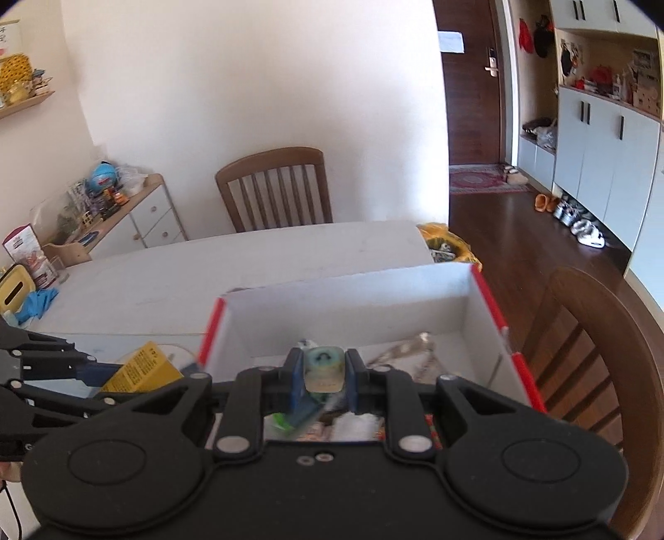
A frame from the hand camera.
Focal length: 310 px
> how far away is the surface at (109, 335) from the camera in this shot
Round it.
About 49 centimeters.
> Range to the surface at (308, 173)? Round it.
About 119 centimeters.
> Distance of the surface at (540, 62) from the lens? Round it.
About 170 centimeters.
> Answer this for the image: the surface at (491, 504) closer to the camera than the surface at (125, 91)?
Yes.
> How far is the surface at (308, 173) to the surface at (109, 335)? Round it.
About 96 centimeters.
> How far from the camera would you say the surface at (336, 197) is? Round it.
About 133 centimeters.
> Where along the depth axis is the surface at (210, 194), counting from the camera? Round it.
About 133 centimeters.
